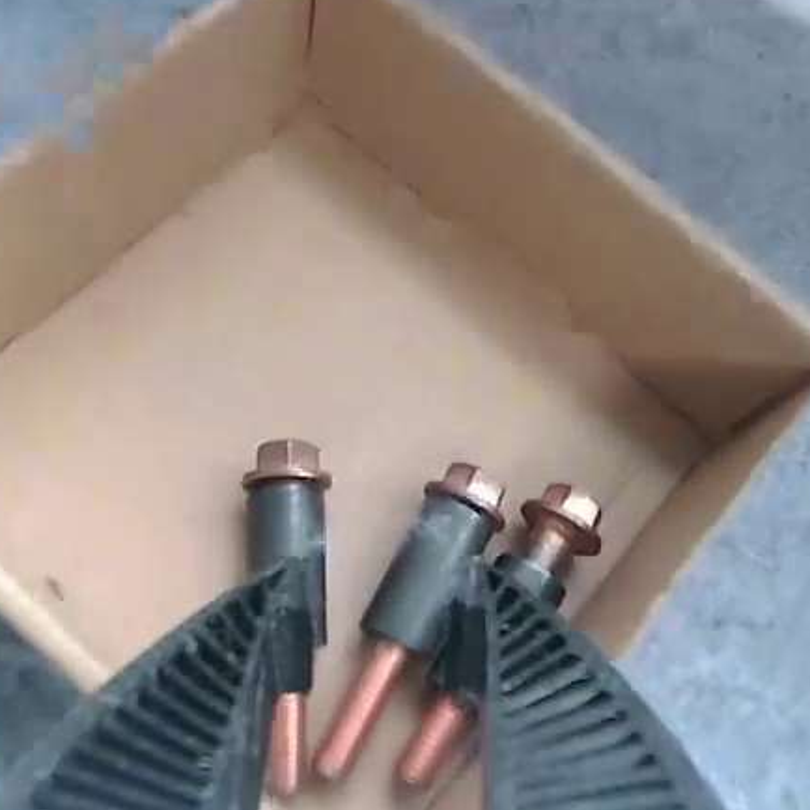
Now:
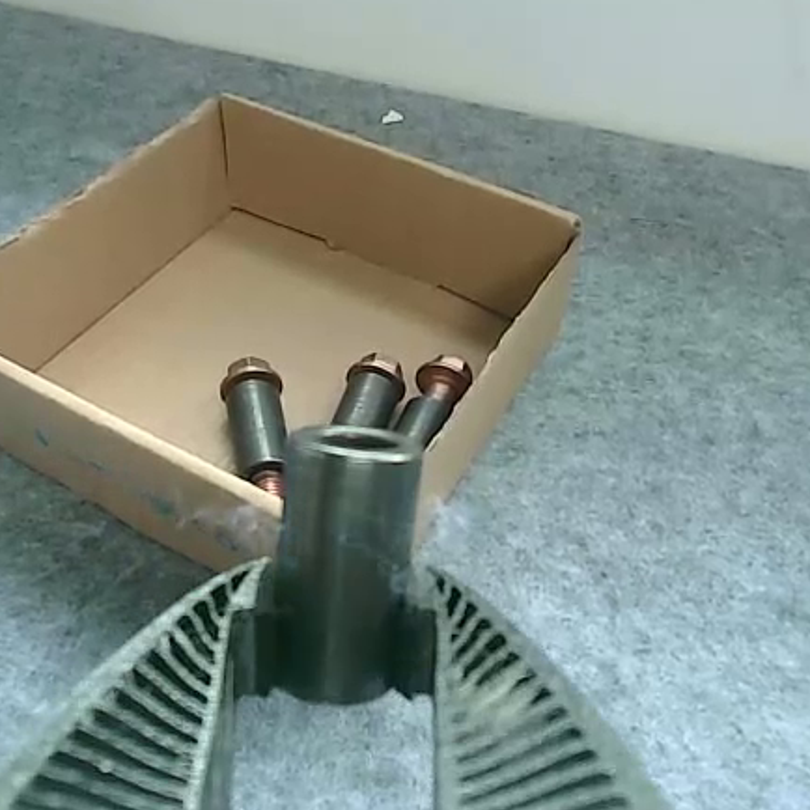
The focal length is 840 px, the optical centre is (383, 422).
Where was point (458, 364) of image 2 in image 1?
[588, 516]
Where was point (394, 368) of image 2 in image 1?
[496, 497]
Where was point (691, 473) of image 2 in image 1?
out of view
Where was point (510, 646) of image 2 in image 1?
on the gripper
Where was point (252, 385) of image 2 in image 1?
[290, 493]
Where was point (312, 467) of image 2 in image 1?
moved
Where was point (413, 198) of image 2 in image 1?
[584, 210]
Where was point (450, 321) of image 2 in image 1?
[584, 384]
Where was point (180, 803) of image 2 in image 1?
on the gripper
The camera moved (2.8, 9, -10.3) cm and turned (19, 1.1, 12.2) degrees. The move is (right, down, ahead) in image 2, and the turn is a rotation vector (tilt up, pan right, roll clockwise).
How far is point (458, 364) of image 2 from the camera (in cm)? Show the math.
In image 1: (588, 516)
Lens distortion: small
With the camera's turn undone = (588, 516) rotated by (-19, -1.1, -12.2) degrees = (636, 767)
Disparity in y = 767 − 364 = 403 px
Pixels from centre = 767 − 422 = 345 px
Depth = (focal length × move down − pixels from centre × move ahead) ÷ disparity = (840 × 9 − 345 × (-10.3)) ÷ 403 = (7560 − (-3553.5)) ÷ 403 = 11113.5 ÷ 403 = 27.6 cm
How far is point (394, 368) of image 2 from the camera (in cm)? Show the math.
In image 1: (496, 497)
Lens distortion: small
With the camera's turn undone = (496, 497) rotated by (-19, -1.1, -12.2) degrees = (534, 767)
Disparity in y = 767 − 368 = 399 px
Pixels from centre = 767 − 422 = 345 px
Depth = (focal length × move down − pixels from centre × move ahead) ÷ disparity = (840 × 9 − 345 × (-10.3)) ÷ 399 = (7560 − (-3553.5)) ÷ 399 = 11113.5 ÷ 399 = 27.9 cm
